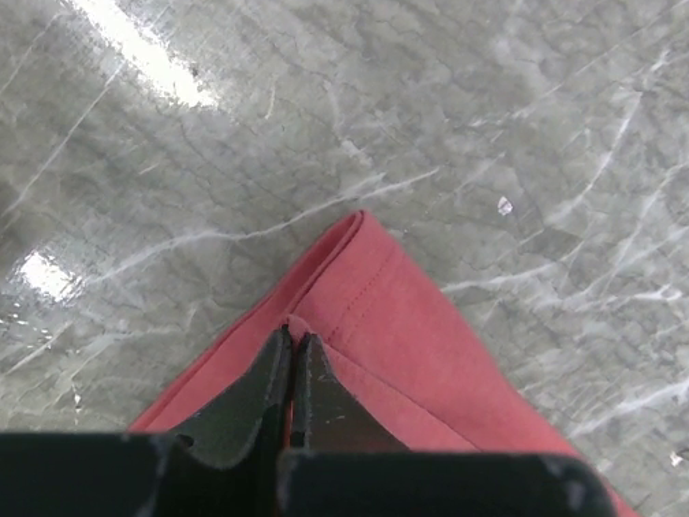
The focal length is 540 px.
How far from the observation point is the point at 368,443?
0.251 feet

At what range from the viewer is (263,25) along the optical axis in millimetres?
180

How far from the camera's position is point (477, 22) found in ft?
0.661

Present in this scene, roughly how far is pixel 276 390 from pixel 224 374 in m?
0.101

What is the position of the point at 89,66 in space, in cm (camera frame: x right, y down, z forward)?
(-8.1, -6.1, 16.7)

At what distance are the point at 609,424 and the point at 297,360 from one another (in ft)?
0.668

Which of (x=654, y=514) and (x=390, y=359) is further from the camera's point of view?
(x=654, y=514)

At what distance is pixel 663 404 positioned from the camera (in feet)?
0.886

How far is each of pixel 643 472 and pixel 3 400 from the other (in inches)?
11.69

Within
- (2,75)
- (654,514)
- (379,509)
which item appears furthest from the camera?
(654,514)

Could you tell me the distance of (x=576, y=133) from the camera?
0.732 feet

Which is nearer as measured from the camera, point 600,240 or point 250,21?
point 250,21

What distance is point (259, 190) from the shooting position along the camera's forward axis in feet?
0.625

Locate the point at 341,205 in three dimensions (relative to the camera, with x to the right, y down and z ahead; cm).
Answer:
(-0.1, -1.9, 20.0)

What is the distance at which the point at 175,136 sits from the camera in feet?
0.586

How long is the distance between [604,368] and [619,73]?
0.429 ft

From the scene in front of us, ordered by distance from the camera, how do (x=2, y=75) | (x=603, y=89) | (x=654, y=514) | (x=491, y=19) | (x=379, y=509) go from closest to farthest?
(x=379, y=509), (x=2, y=75), (x=491, y=19), (x=603, y=89), (x=654, y=514)

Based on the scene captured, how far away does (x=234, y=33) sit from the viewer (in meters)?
0.178

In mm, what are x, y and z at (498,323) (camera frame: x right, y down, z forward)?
(66, 28, 231)

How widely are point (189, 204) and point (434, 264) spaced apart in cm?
9.8

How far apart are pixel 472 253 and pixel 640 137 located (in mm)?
89

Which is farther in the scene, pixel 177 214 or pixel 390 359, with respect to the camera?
pixel 390 359

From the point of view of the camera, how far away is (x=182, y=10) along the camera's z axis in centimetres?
17.2
